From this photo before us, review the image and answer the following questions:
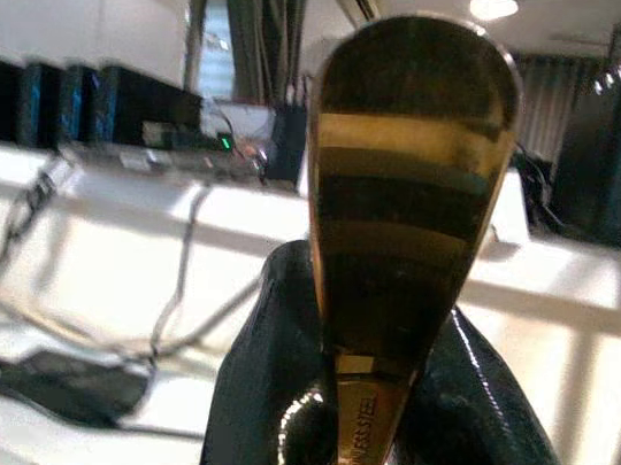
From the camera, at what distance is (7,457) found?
0.377 m

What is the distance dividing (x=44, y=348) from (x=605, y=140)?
0.618 meters

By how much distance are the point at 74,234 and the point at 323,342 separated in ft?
1.727

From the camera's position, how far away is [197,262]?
1.526ft

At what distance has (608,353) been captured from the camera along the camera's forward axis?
0.365 meters

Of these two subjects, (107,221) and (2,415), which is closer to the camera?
(2,415)

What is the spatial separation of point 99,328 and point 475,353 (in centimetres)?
51.6

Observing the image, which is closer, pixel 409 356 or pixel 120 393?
pixel 409 356

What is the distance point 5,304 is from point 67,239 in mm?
112

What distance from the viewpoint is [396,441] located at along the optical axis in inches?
2.63

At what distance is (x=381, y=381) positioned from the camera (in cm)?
6.4

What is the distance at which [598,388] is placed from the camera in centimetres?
36.8

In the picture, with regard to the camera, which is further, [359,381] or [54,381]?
[54,381]

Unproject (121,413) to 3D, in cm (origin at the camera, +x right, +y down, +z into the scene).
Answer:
(-18.0, 17.2, 43.6)

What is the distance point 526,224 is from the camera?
0.333 meters

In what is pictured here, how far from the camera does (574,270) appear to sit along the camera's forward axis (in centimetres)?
33.9

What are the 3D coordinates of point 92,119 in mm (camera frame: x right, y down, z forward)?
(-253, -131, 522)

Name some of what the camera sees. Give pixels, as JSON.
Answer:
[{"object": "golden spoon", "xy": [411, 167]}]
